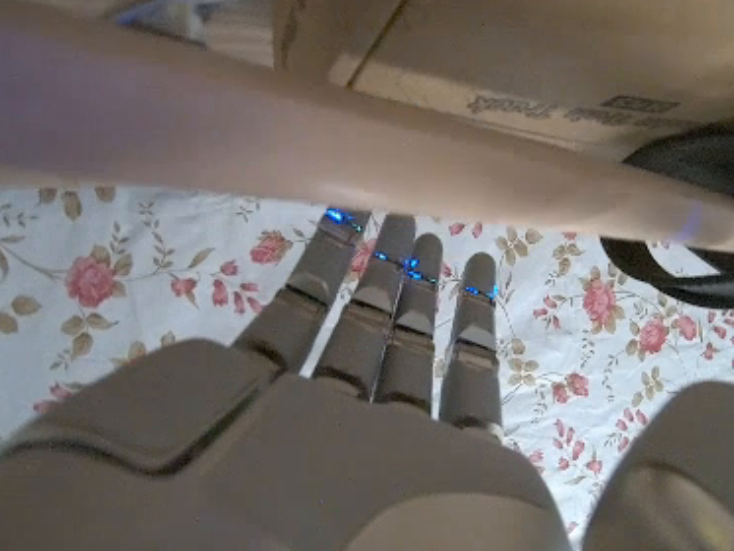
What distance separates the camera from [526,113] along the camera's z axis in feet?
0.492

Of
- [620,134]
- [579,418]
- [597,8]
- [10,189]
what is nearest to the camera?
[597,8]

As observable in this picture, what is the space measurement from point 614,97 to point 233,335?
47.0 cm

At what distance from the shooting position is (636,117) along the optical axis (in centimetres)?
15.4

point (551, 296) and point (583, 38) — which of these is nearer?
point (583, 38)

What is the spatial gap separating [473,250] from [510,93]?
0.452 m

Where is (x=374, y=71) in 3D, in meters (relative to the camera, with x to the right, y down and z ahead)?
(0.003, -0.050, 0.122)

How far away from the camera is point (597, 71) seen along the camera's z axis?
0.119 m

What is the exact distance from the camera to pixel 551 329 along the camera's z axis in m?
0.584

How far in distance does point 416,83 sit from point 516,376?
51.7cm

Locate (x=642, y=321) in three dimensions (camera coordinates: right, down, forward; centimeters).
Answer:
(41.5, 6.4, 60.5)

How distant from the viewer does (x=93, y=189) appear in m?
0.511

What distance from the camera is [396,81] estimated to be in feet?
0.419

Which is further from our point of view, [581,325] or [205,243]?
[581,325]

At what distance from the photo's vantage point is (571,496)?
1.895 feet

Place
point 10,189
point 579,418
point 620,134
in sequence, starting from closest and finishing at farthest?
point 620,134
point 10,189
point 579,418

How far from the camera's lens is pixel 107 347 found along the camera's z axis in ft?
1.679

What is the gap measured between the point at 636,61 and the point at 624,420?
62.7cm

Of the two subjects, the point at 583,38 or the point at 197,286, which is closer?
the point at 583,38

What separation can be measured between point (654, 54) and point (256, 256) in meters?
0.471

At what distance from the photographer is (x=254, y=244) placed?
21.01 inches

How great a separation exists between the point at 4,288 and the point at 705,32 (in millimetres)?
601

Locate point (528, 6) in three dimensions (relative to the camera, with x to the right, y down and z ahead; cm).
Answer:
(3.4, -5.2, 9.2)
